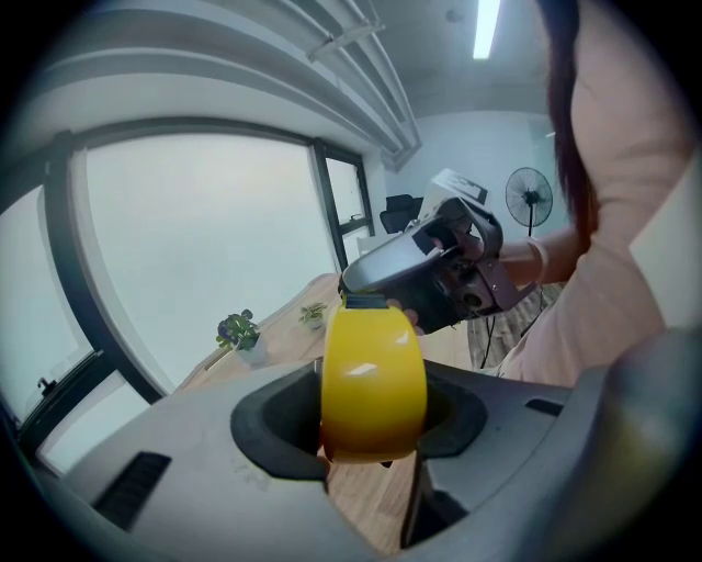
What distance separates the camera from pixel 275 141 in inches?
36.83

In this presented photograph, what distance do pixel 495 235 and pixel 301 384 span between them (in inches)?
6.84

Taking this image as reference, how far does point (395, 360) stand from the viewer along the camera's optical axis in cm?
6.9

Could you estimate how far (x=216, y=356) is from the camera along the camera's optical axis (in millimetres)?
444

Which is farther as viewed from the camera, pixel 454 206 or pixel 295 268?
pixel 295 268

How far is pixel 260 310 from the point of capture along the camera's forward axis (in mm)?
975

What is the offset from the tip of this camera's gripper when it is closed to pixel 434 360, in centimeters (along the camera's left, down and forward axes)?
(-17.2, 12.8, 21.7)

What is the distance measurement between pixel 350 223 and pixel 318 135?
94.3 centimetres

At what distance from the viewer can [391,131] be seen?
5.430 feet

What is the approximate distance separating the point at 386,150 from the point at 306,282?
8.023ft

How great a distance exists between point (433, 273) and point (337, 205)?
1.67m

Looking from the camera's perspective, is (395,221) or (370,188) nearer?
(395,221)

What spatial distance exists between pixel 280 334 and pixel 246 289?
55.5 cm

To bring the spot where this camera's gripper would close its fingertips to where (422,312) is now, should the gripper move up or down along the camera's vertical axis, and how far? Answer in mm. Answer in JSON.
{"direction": "up", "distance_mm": 21}

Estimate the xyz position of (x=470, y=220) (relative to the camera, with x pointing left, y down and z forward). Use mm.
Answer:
(-97, -50, 118)

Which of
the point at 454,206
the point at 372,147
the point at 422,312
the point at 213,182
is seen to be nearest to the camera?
the point at 454,206

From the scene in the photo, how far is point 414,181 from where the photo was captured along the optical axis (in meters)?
2.55

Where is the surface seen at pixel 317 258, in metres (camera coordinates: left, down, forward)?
(0.333, -0.191, 1.457)

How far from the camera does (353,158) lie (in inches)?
69.25

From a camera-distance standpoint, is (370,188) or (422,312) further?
(370,188)

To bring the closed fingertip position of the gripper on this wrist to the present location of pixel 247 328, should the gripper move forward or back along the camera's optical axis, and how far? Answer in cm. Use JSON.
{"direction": "forward", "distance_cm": 28.1}

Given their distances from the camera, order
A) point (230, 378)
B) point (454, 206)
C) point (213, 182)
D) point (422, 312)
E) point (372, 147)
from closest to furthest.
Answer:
point (454, 206), point (422, 312), point (230, 378), point (213, 182), point (372, 147)

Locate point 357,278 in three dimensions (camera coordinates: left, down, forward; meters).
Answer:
(-0.002, -0.001, 0.115)

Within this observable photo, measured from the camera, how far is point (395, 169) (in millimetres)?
2577

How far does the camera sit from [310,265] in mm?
1386

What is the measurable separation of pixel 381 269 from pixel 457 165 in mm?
3208

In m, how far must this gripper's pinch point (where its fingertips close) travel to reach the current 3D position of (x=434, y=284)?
0.10
